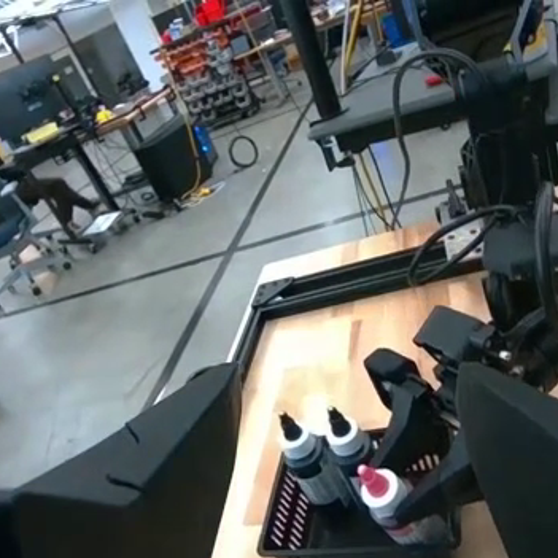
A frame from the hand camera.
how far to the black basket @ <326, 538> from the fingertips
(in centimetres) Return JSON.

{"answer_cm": 38.5}

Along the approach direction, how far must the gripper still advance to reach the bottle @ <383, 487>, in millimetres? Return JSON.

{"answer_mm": 187}

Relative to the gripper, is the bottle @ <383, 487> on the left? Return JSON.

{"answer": false}

